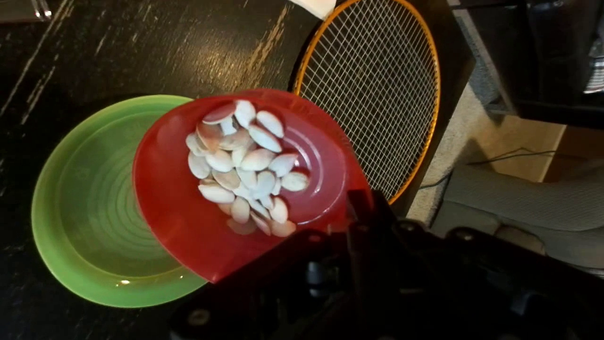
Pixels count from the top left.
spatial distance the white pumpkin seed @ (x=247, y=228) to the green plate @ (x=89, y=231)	6.0 inches
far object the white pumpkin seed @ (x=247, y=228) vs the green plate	the green plate
